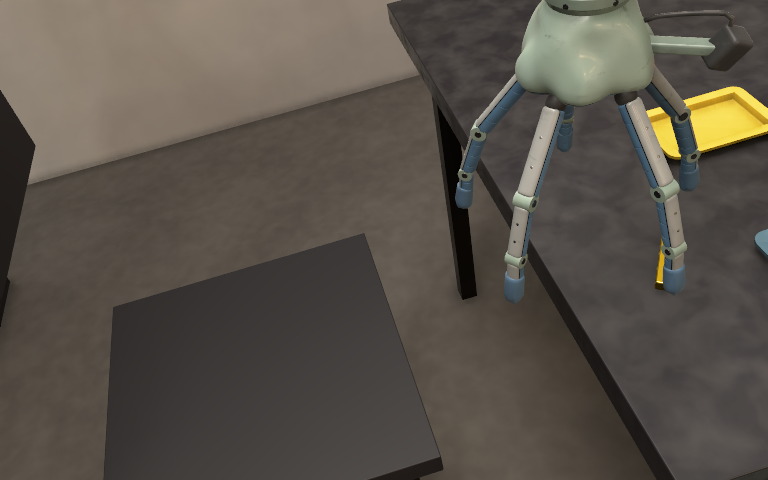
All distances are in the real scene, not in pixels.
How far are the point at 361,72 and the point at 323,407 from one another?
5.553ft

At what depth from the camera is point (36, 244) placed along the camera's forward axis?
221.8 cm

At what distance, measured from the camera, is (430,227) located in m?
1.977

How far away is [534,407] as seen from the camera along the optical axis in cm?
151.9

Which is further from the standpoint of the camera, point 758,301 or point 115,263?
point 115,263

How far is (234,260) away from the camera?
2.013m

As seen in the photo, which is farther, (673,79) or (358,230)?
(358,230)

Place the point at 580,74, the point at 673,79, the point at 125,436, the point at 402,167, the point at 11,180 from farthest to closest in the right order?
the point at 402,167 > the point at 125,436 > the point at 673,79 > the point at 11,180 > the point at 580,74

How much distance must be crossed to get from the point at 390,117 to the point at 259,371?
1456mm

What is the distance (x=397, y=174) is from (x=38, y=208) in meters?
1.235

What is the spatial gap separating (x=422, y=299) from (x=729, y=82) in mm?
991

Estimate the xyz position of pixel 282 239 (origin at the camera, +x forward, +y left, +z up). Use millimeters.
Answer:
(2044, 299, 1)

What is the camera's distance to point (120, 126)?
2410 mm

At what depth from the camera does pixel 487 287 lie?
178.5cm

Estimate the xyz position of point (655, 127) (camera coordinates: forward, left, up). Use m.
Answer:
(0.904, -0.354, 0.147)

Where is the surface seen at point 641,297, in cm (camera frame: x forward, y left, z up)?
(71.8, -26.7, -6.0)

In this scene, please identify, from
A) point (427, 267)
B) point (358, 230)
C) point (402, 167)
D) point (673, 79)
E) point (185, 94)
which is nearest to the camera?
point (673, 79)

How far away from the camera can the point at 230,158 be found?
2.382 metres

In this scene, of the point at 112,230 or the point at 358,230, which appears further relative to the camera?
the point at 112,230

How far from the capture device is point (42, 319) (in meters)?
1.969

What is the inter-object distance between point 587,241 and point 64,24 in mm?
1941

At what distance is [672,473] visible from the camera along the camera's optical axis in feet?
1.916

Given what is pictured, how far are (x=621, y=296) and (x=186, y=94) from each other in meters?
1.991
